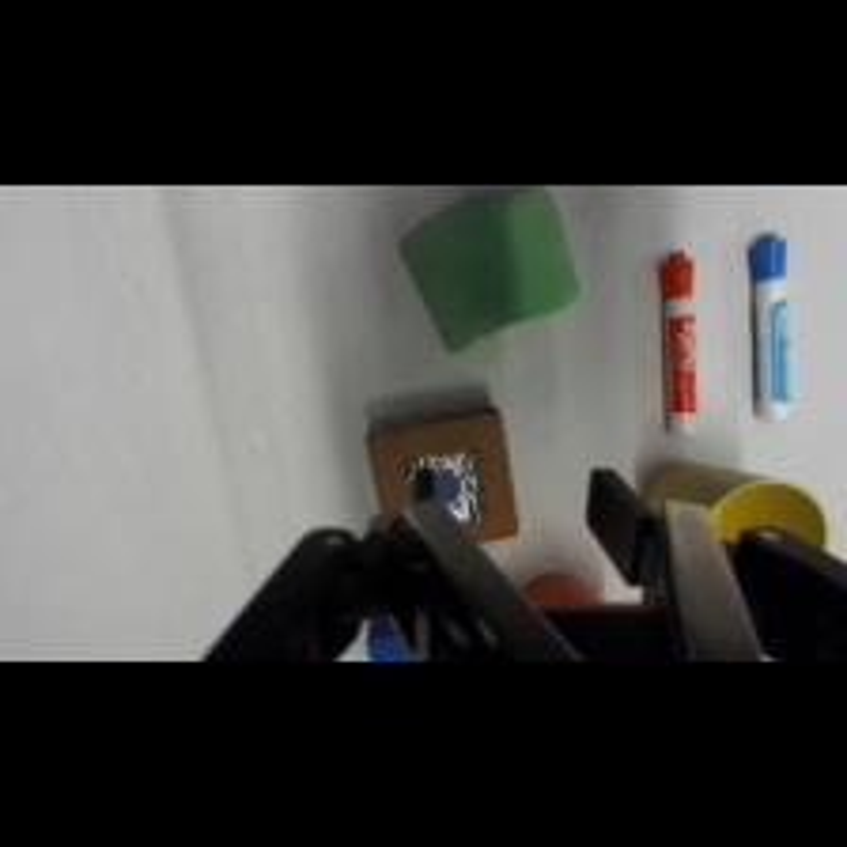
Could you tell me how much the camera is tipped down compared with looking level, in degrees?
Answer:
80
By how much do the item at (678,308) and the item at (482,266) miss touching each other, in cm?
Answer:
6
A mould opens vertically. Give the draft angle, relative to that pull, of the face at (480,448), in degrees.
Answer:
87
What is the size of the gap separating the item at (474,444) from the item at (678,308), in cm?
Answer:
13
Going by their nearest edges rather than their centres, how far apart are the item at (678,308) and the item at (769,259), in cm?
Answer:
4
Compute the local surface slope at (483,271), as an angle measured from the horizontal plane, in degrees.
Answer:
24
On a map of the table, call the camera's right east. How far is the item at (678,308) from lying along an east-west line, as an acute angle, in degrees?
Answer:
84
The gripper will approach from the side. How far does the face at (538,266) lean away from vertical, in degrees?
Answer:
75
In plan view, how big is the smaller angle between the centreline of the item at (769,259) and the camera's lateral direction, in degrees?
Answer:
80
